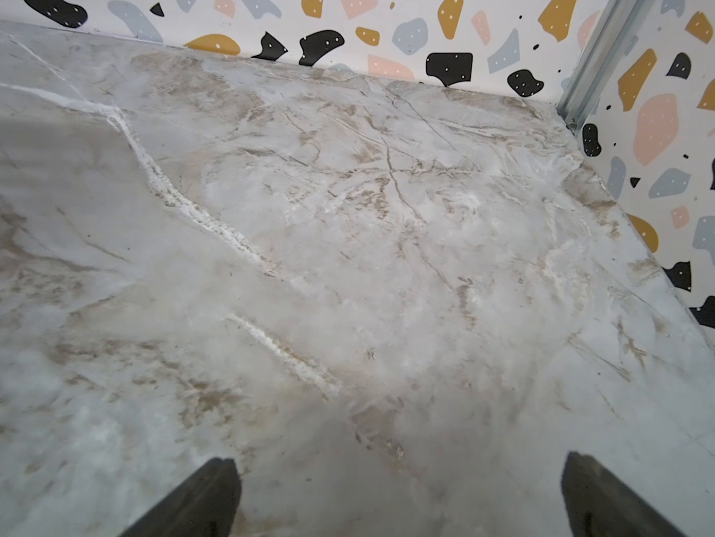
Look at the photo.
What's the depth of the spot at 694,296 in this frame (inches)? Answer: About 10.4in
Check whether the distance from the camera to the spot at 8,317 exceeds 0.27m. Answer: No
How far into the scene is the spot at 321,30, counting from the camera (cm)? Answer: About 37.9cm
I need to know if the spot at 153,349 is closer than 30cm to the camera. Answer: Yes
